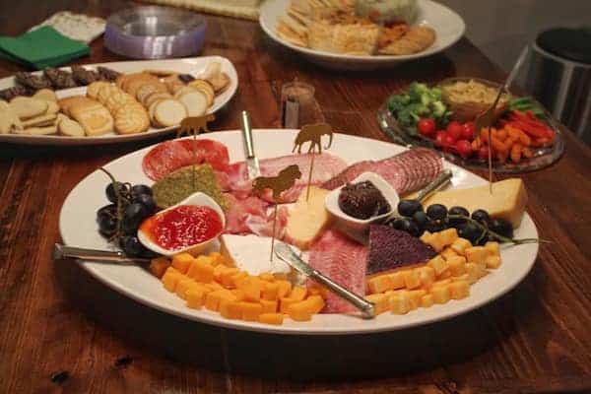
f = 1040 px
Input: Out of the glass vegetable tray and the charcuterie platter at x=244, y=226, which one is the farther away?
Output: The glass vegetable tray.
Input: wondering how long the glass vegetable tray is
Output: Approx. 23.9 centimeters.
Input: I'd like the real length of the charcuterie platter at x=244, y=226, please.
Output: Approx. 47.9 centimeters.
